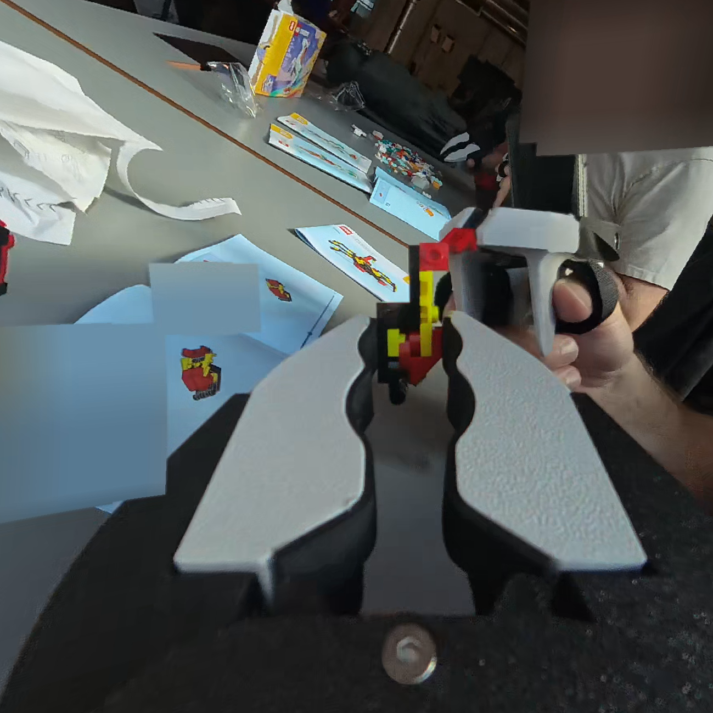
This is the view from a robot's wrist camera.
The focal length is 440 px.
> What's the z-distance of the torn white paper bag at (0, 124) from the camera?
roughly 29.3 cm
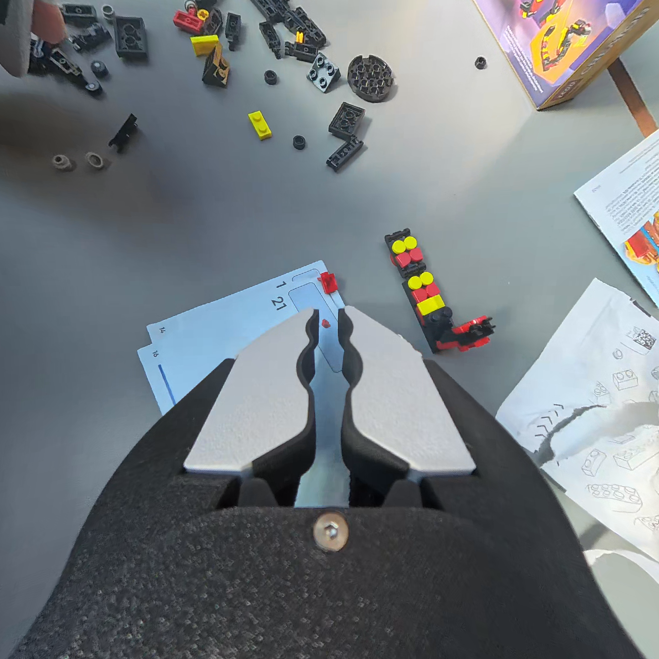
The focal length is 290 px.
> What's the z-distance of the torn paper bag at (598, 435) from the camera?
roughly 17.5 cm
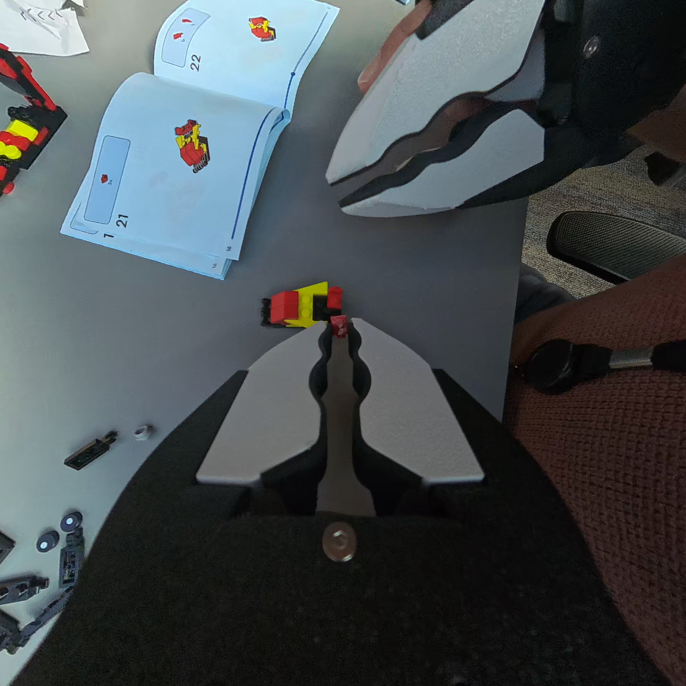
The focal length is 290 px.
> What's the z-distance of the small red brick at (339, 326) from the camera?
roughly 14.2 cm
